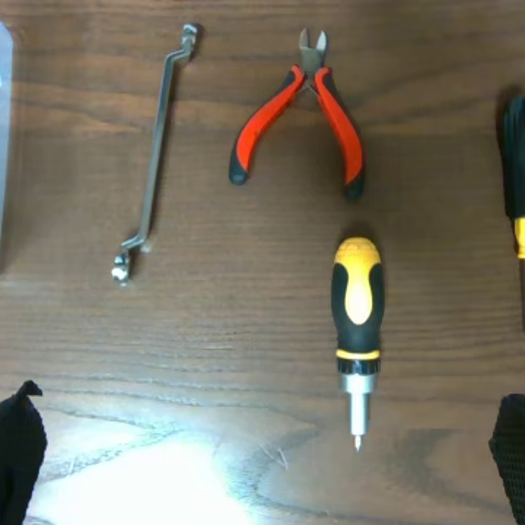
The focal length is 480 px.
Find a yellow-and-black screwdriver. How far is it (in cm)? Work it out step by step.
Position in the image: (358, 298)
Endpoints: (357, 238), (357, 449)
Span in the image = 449 − 238 = 211 px
Physical span ≈ 12.3 cm
Depth = focal length × physical span / span in the image = 480 × 12.3 / 211 = 28.0 cm
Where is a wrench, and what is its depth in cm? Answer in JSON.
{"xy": [178, 57], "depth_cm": 29.6}
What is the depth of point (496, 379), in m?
0.280
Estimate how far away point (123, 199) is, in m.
0.291
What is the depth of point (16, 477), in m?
0.086
